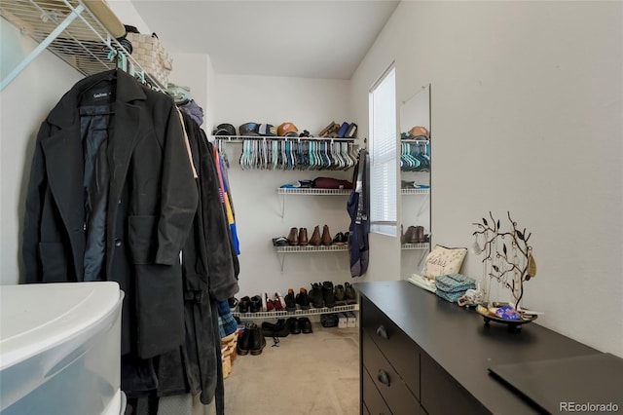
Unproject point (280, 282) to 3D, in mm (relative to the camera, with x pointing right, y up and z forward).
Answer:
(-337, -828, 3184)

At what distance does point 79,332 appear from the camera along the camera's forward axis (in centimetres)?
48

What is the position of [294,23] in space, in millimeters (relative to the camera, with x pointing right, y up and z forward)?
(-133, 1431, 2262)

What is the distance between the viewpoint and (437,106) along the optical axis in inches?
62.9

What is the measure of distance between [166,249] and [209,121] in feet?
6.92

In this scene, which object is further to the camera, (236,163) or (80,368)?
(236,163)

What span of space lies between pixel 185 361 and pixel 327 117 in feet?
9.15

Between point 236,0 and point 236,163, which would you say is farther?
point 236,163

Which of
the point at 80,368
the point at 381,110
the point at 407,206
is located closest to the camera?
the point at 80,368

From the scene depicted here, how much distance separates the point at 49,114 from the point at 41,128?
6cm

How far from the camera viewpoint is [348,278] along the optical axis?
330 centimetres

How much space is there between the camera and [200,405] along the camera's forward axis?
4.55 feet

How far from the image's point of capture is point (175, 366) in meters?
1.23

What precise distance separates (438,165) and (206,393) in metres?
1.60

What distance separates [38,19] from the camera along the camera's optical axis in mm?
963

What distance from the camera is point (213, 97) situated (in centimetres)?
304

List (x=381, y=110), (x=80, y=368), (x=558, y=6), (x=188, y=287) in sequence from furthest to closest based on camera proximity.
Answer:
(x=381, y=110)
(x=188, y=287)
(x=558, y=6)
(x=80, y=368)

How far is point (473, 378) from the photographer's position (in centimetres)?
66

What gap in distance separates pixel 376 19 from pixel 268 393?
283 centimetres

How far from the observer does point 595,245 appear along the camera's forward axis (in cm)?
81

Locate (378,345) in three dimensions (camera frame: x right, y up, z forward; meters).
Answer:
(0.28, -0.57, 1.21)

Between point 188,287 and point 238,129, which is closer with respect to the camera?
point 188,287

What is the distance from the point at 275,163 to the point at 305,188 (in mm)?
400
